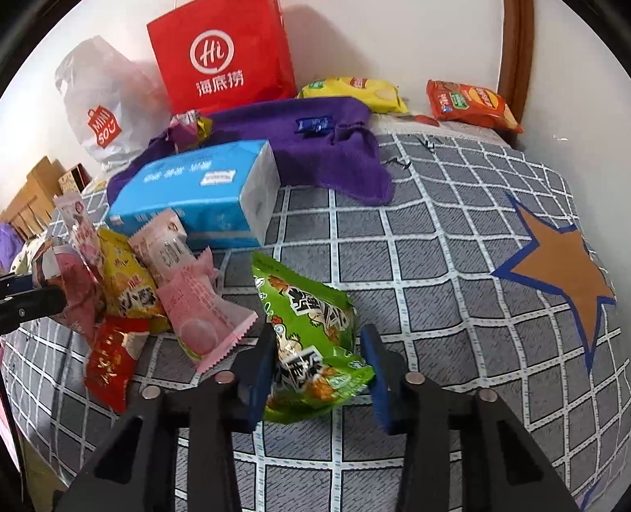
Q: From where the camera sits, does the spot at pixel (323, 258) lie nearer than the spot at pixel (350, 202)?
A: Yes
Q: What's the z-distance of the spot at pixel (295, 311) from the camera?
A: ~0.102 meters
Q: The spot at pixel (209, 90): less than 0.61 meters from camera?
A: Yes
Q: I'm trying to figure out if the spot at pixel (255, 115) or the spot at pixel (277, 236) is closer to the camera. Which?
A: The spot at pixel (277, 236)
Q: what is distance of the spot at pixel (487, 177) to the camera
A: ~0.230 meters
